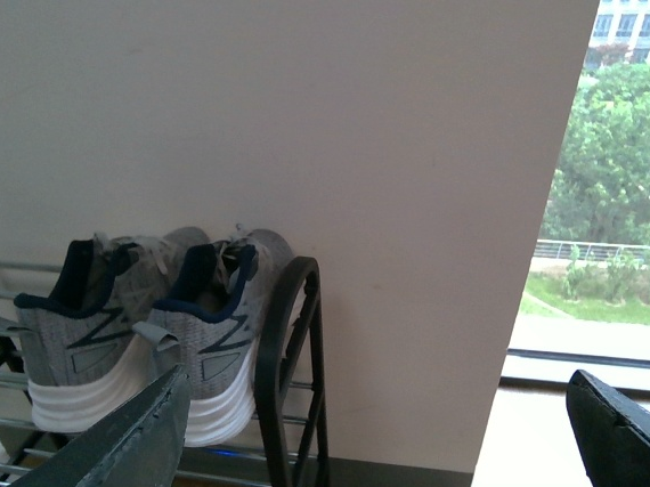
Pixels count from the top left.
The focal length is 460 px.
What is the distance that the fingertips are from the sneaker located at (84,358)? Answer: 0.307 metres
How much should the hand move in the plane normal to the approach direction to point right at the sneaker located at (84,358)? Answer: 0.198 metres left, then 0.148 metres down
